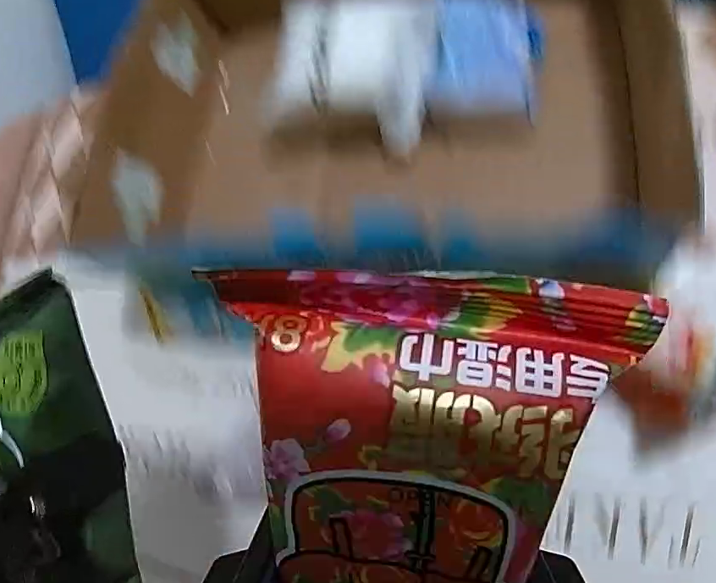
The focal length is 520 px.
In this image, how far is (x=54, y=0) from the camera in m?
0.798

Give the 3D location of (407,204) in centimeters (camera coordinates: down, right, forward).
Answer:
(-5.4, 3.0, 32.3)

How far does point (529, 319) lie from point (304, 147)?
1.013 feet

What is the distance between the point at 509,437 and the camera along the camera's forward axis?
0.073 m

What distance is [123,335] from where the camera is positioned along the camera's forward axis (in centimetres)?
37.2

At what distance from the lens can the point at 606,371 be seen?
0.074 m

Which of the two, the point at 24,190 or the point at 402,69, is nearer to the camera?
the point at 402,69

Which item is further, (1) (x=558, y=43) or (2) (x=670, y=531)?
(1) (x=558, y=43)

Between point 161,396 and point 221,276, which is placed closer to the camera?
point 221,276

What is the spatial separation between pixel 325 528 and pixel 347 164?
0.293 metres

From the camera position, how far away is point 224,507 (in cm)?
30.5

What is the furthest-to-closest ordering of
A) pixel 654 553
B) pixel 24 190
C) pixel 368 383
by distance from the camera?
pixel 24 190
pixel 654 553
pixel 368 383

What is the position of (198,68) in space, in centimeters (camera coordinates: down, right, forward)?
(-18.8, -13.2, 39.4)

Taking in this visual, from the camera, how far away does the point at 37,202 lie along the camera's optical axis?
1.540 feet

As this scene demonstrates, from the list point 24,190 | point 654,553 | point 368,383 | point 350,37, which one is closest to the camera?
point 368,383

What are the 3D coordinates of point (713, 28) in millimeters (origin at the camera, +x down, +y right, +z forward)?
(-206, 249, 283)

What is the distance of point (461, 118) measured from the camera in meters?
0.321

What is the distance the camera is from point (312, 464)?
8.0cm

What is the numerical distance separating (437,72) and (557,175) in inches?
4.12

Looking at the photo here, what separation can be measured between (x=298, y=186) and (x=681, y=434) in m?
0.282

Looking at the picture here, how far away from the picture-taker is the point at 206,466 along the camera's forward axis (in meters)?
0.317

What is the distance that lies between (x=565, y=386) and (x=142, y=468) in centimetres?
33.8

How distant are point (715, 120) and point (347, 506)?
1.086ft
